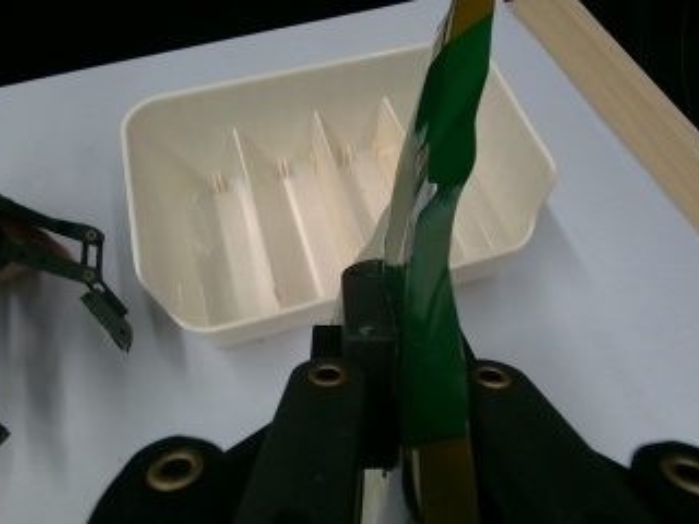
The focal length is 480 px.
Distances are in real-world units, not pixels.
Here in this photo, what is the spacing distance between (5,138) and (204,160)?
7.57 inches

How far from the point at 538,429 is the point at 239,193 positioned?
330 millimetres

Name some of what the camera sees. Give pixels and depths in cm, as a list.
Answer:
- tray (330,206): 34.8 cm

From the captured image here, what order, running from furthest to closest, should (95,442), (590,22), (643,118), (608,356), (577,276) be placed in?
(590,22) → (643,118) → (577,276) → (608,356) → (95,442)

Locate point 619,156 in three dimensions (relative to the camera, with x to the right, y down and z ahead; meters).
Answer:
(0.223, -0.088, 0.398)

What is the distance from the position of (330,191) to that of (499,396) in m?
0.281

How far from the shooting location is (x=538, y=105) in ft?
1.389

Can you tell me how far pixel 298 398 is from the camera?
66mm

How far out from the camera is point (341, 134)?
35.6 centimetres

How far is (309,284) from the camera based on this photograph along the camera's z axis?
1.089 ft

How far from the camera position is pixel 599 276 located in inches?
13.50

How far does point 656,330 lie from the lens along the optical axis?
323 millimetres

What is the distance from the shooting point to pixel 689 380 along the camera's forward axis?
30.6 cm

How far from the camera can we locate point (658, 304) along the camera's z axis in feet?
1.091

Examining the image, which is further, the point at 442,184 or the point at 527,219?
the point at 527,219

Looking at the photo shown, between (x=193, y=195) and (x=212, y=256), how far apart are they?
0.171ft

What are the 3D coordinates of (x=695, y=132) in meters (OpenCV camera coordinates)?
(0.322, -0.121, 0.449)

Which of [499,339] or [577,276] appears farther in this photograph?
[577,276]
